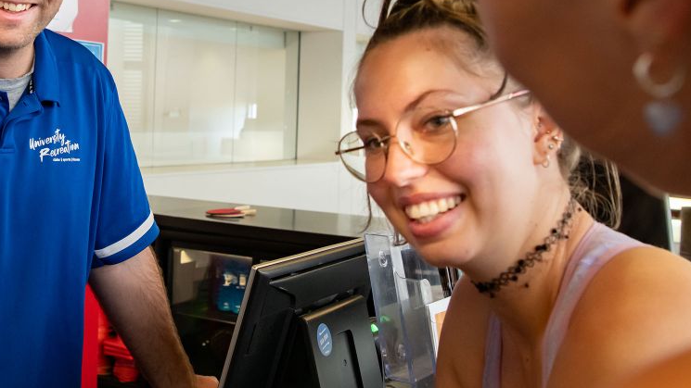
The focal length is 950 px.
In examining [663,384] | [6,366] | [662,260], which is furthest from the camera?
[6,366]

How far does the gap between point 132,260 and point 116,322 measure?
0.49ft

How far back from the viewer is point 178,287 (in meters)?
3.34

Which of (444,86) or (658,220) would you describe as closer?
(444,86)

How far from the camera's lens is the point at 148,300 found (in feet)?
6.75

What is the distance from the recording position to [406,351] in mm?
1940

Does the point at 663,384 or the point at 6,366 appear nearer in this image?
the point at 663,384

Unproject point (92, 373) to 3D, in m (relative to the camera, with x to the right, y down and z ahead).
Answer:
(-0.98, 0.70, 3.58)

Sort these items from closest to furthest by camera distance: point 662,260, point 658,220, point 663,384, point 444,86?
point 663,384 < point 662,260 < point 444,86 < point 658,220

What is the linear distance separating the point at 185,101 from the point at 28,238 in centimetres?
652

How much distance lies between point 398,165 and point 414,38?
18 centimetres

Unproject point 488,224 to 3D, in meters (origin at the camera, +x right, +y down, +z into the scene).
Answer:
(0.17, 0.04, 1.22)

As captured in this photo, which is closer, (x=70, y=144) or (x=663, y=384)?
(x=663, y=384)

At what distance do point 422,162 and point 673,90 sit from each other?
0.81 m

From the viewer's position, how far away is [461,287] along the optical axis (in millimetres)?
1392

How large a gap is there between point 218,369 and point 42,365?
1446 millimetres

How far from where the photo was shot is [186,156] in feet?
27.2

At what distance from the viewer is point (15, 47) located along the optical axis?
174cm

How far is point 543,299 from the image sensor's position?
4.01 ft

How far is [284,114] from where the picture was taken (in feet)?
33.0

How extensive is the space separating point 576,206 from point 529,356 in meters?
0.20

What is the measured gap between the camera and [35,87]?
1.84m

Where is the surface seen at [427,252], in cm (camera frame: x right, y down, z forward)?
(10, 7, 121)
